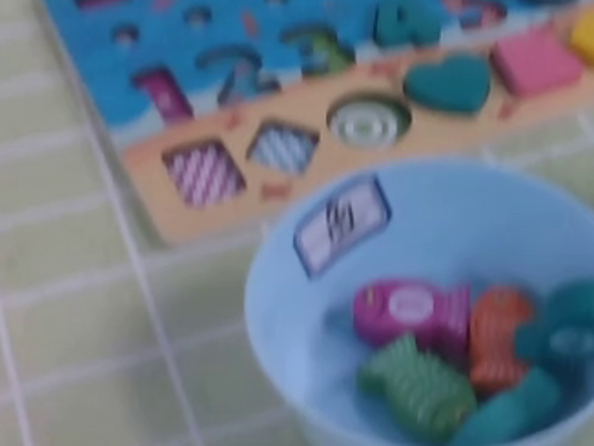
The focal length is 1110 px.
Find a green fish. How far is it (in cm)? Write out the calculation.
Location: (430, 397)
Endpoints: (394, 414), (444, 362)
Apparent span = √((444 − 394)² + (414 − 362)²) = 72 px
Real span ≈ 2.4 cm
Depth = focal length × real span ÷ apparent span = 1110 × 2.4 ÷ 72 = 37.0 cm
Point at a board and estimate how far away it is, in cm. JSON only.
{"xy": [239, 82], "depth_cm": 46.5}
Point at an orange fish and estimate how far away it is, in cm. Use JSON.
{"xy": [503, 310], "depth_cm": 37.0}
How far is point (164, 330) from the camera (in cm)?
37.8
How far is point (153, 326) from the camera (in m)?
0.38
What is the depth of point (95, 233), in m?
0.41
